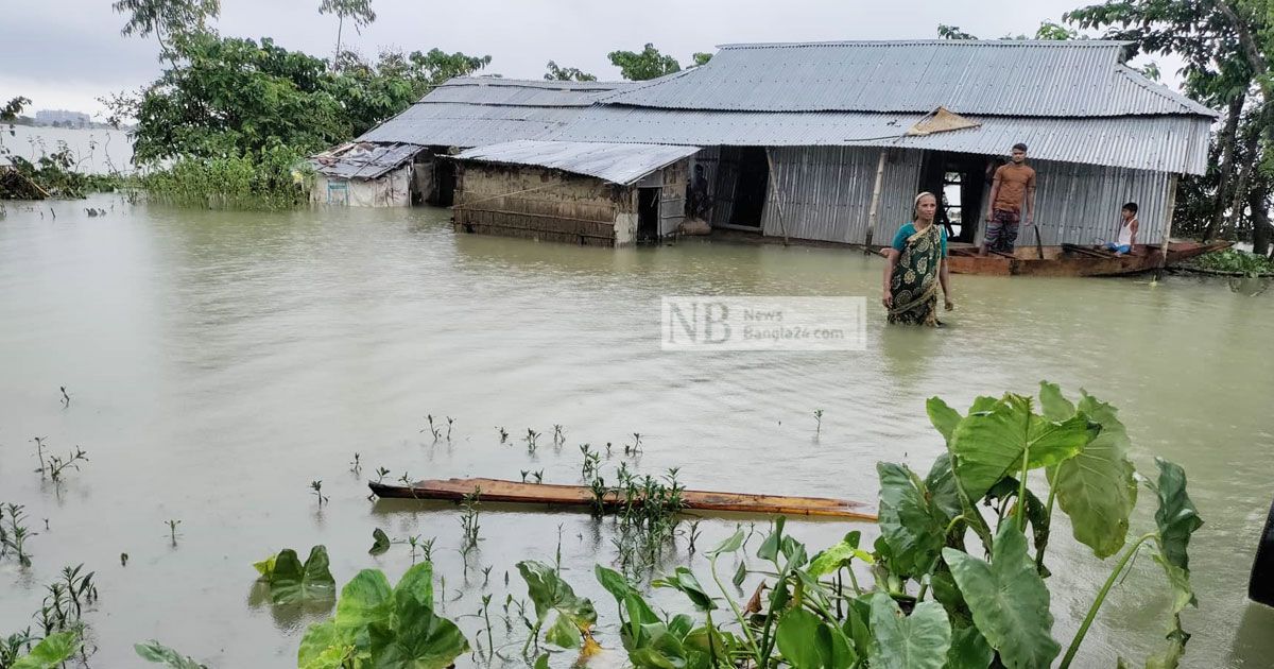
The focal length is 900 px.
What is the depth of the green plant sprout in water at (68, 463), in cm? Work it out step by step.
Opposite edges: (45, 477), (83, 449)
Physical size ≈ 23.4 cm
Size in pixels = sqrt((83 - 45)^2 + (477 - 449)^2) = 47 px
Distance = focal length * physical size / size in pixels = 900 * 23.4 / 47 = 448.1 cm
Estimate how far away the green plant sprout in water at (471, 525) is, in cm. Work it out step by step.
Opposite edges: (469, 493), (470, 551)
Physical size ≈ 25.2 cm
Size in pixels = sqrt((470 - 469)^2 + (551 - 493)^2) = 58 px
Distance = focal length * physical size / size in pixels = 900 * 25.2 / 58 = 391.0 cm
